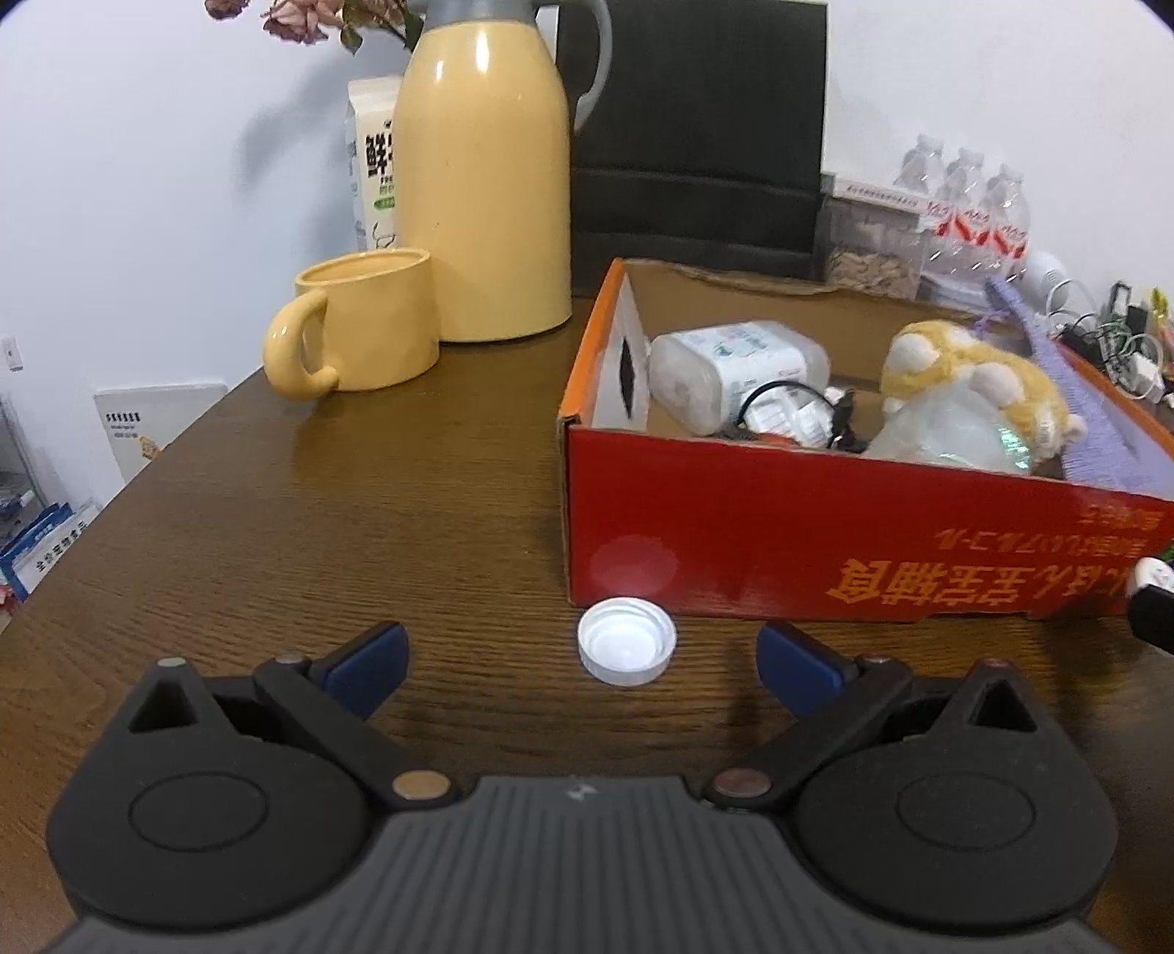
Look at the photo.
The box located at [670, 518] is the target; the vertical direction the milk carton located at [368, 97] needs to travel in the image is down.
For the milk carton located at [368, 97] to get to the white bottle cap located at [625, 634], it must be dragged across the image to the right.
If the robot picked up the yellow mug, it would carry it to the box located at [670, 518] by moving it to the right in the frame.
